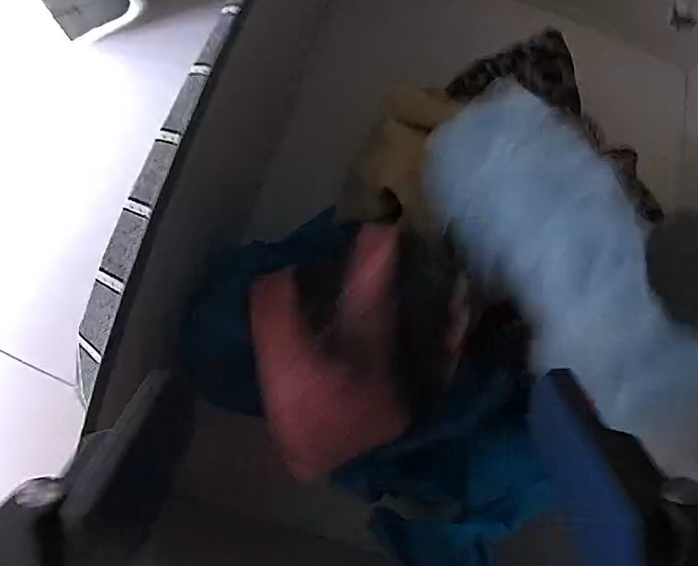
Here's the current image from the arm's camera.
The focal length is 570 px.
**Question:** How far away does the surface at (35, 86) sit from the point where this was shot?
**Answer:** 33.6 in.

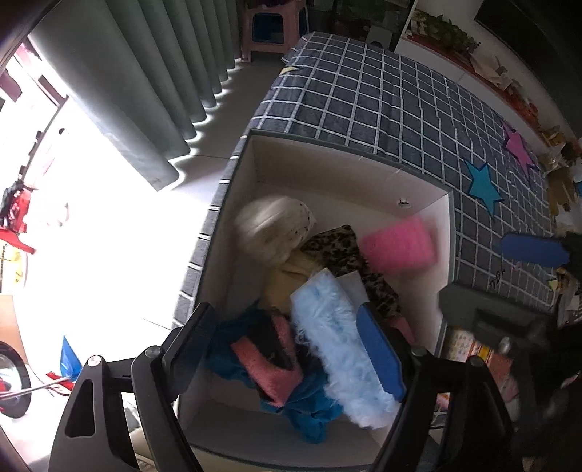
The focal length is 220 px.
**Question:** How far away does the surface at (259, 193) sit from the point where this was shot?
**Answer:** 10.3 in.

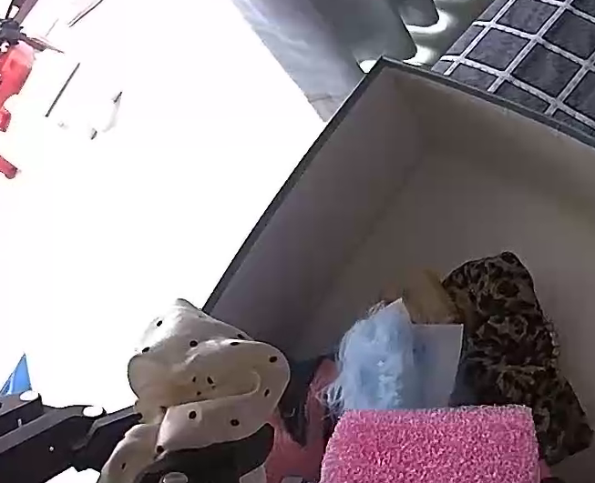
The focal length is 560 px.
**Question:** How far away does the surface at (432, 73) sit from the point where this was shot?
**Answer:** 10.6 in.

